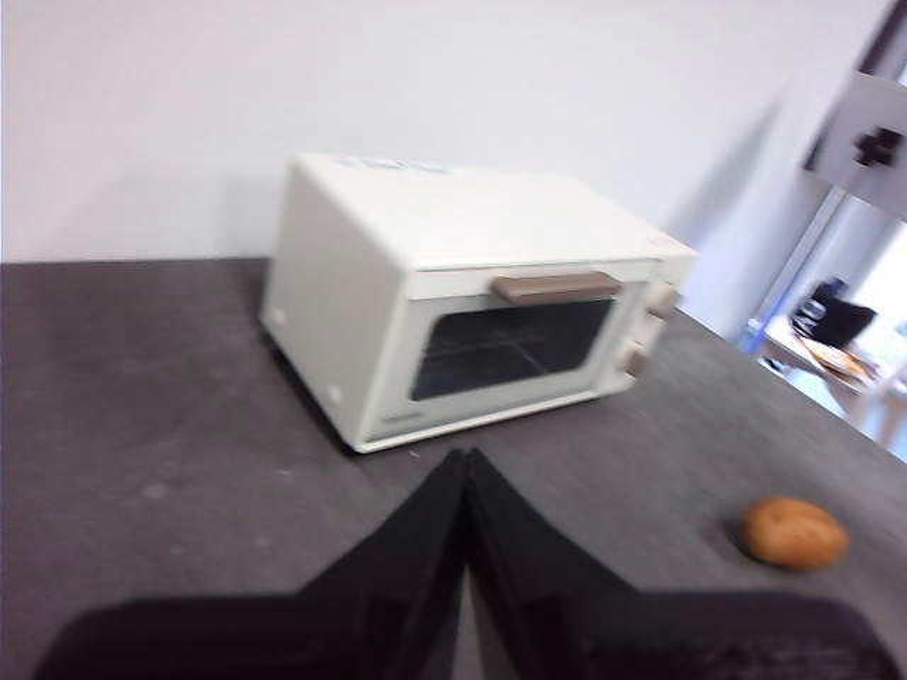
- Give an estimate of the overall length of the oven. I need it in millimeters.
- 415 millimetres
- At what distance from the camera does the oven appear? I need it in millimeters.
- 499 millimetres
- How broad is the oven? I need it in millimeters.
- 267 millimetres
